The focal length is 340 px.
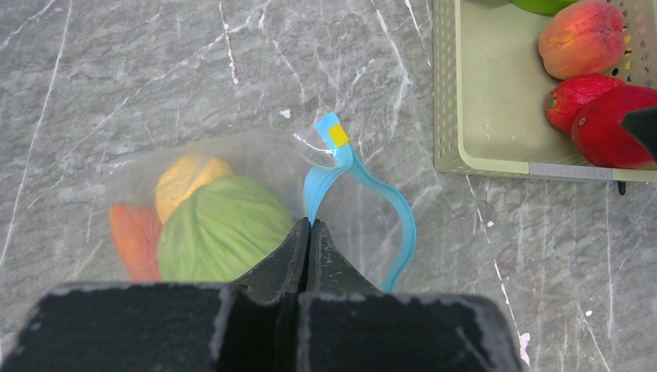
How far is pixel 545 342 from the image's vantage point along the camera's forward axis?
354mm

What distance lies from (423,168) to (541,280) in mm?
178

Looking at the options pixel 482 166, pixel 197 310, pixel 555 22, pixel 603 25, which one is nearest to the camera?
pixel 197 310

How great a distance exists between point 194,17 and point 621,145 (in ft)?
1.481

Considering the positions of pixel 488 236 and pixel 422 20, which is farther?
pixel 422 20

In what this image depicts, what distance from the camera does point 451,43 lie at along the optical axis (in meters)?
0.328

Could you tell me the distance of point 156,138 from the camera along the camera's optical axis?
0.361m

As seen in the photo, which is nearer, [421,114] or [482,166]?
[482,166]

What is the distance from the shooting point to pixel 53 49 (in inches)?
14.50

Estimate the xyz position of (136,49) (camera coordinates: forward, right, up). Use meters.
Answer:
(0.375, -0.216, 0.156)

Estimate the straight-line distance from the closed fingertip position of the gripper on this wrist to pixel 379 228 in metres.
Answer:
0.222

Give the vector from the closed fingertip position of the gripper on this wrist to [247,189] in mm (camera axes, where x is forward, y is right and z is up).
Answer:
(97, -53, 16)

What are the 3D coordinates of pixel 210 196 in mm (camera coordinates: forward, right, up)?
(231, -81, -6)

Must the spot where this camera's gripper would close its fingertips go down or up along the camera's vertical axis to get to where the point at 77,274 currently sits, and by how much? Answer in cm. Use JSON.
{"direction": "down", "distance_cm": 7.0}

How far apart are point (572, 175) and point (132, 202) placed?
428 millimetres

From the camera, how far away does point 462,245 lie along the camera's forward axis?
0.364 m

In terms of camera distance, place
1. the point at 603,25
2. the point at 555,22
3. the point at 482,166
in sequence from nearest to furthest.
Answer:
1. the point at 482,166
2. the point at 603,25
3. the point at 555,22

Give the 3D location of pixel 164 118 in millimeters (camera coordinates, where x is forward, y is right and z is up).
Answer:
(365, -179, 77)

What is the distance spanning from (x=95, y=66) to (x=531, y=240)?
0.524m

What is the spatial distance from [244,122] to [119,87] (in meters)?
0.144

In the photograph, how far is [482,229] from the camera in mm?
369

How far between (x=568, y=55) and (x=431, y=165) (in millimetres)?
183

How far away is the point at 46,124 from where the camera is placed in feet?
1.164

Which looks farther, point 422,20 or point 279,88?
point 422,20

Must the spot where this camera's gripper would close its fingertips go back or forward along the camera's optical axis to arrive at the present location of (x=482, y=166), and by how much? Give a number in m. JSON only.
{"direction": "forward", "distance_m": 0.142}

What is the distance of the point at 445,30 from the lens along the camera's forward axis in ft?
1.154

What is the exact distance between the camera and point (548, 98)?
1.245 feet
